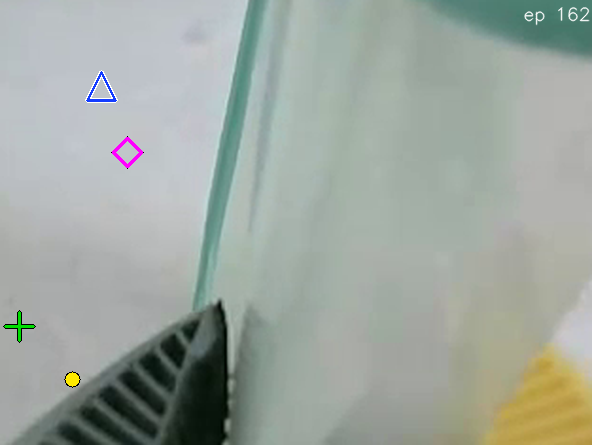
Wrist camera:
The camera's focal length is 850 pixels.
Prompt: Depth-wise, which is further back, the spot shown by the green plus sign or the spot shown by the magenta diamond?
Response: the spot shown by the magenta diamond

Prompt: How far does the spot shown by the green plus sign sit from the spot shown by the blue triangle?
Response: 11.9 centimeters

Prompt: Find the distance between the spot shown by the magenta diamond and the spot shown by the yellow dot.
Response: 9.9 centimeters

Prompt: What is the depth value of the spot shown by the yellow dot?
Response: 26.3 centimeters

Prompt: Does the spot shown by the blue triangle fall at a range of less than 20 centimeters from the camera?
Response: no

